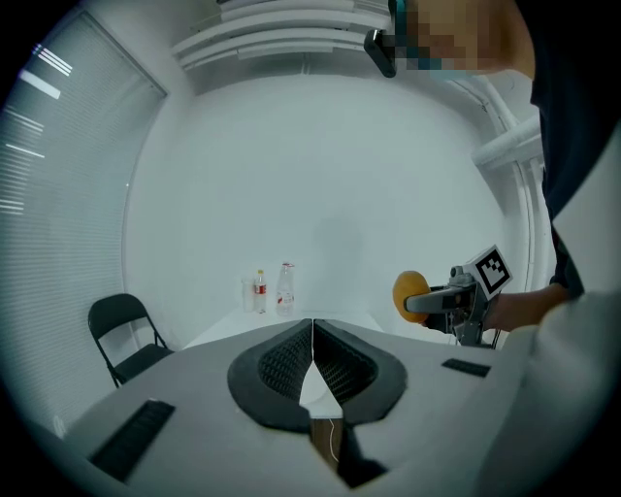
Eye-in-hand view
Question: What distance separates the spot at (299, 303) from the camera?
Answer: about 82.4 cm

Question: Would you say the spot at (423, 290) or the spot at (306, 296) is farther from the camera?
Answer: the spot at (306, 296)

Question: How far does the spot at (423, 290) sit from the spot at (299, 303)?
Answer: about 71.8 cm

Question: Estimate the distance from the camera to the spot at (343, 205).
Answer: about 82.1 cm

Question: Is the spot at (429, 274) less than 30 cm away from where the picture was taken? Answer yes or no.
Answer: no

